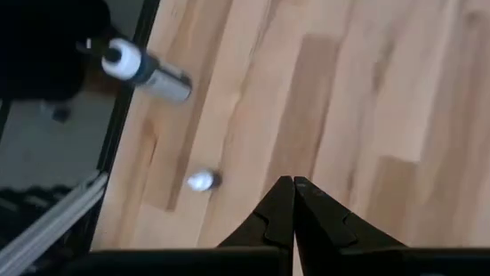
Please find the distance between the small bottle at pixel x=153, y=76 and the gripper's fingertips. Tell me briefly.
Estimated at 205 millimetres.
